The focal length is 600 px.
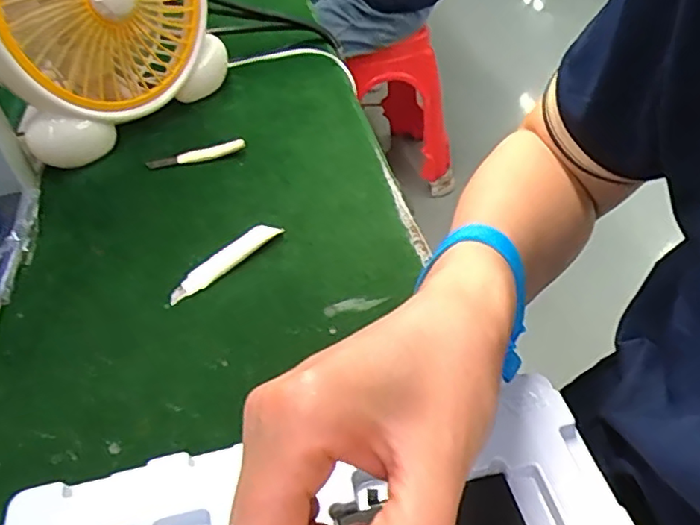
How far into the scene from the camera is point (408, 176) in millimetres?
1792

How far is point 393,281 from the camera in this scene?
0.402 meters

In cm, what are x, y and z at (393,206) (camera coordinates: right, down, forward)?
(3.4, -4.3, 46.1)

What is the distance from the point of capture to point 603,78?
0.294 m

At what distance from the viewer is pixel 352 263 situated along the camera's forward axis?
16.58 inches

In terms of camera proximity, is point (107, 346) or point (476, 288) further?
point (107, 346)

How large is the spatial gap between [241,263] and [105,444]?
0.148m

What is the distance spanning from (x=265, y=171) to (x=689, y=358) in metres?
0.345

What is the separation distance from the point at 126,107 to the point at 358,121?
0.690 feet

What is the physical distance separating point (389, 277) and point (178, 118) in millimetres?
298

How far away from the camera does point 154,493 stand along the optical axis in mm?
289

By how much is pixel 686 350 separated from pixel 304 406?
0.729ft

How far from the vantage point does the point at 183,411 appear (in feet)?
1.118

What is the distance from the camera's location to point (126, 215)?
1.567ft

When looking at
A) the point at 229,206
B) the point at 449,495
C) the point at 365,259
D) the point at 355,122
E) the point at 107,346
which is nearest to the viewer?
the point at 449,495

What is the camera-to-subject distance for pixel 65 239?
1.497 ft

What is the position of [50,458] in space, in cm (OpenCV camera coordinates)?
(-16.2, 10.6, 32.2)

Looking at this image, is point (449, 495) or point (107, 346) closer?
point (449, 495)

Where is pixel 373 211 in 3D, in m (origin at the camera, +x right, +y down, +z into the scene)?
(0.018, -0.039, 0.457)

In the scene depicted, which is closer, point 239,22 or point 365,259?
point 365,259

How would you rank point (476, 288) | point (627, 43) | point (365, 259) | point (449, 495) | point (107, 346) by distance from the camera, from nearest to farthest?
point (449, 495), point (476, 288), point (627, 43), point (107, 346), point (365, 259)

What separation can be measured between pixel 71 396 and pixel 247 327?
110mm

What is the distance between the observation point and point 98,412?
0.343 meters
